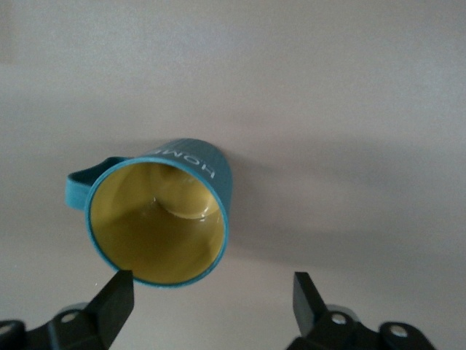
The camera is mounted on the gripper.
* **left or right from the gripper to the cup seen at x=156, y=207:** left
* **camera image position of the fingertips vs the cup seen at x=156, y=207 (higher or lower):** lower
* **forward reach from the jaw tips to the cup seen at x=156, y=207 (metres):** 0.09
